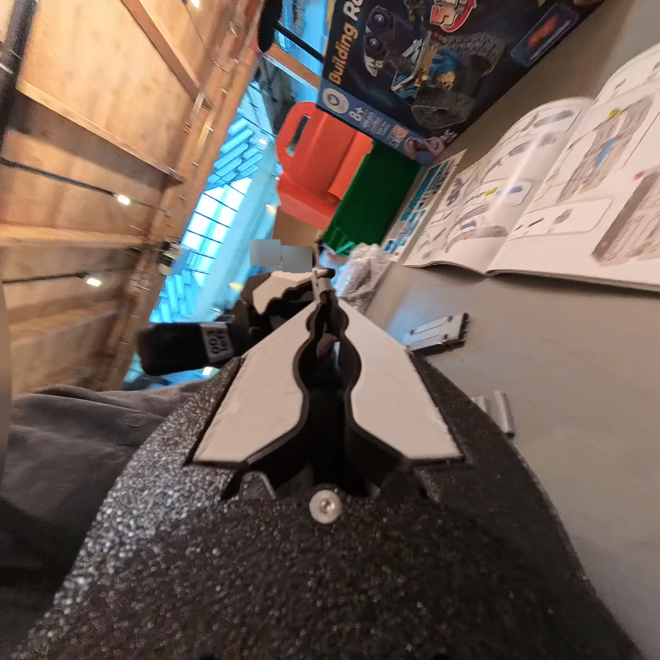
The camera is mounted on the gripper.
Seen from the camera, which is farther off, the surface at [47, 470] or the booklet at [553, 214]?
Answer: That would be the surface at [47, 470].
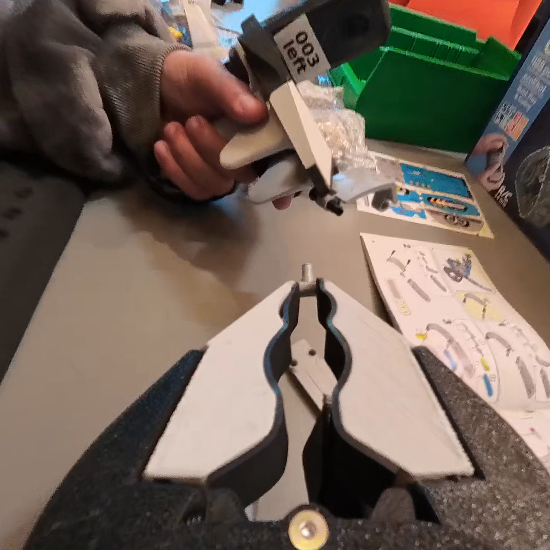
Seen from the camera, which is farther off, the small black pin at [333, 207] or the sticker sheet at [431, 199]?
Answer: That would be the sticker sheet.
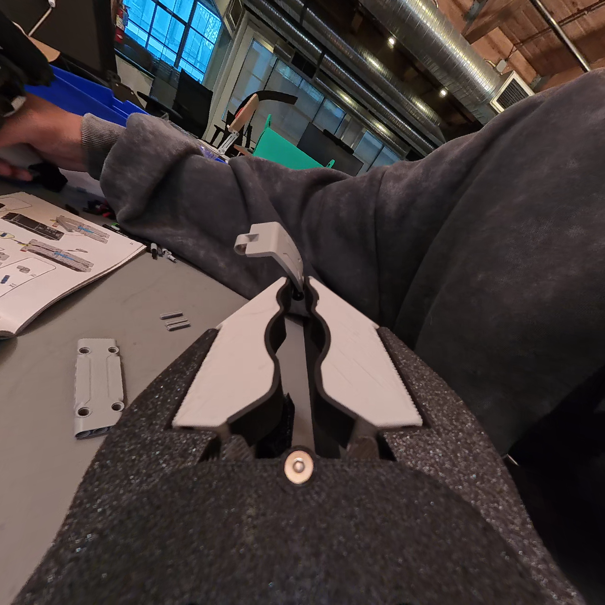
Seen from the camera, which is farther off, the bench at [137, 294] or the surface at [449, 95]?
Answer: That would be the surface at [449, 95].
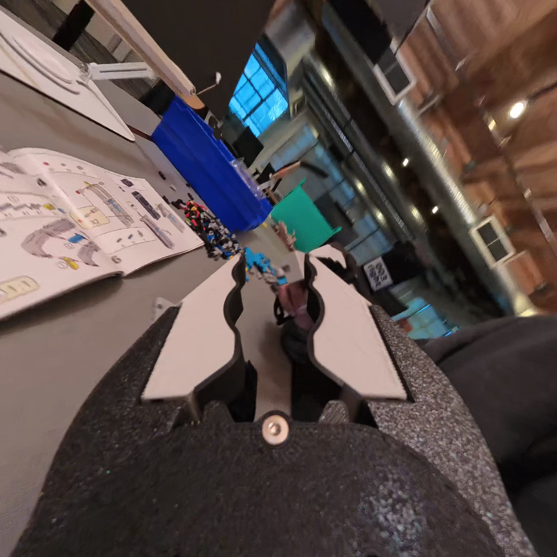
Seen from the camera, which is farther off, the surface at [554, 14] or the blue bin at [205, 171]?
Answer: That would be the surface at [554, 14].
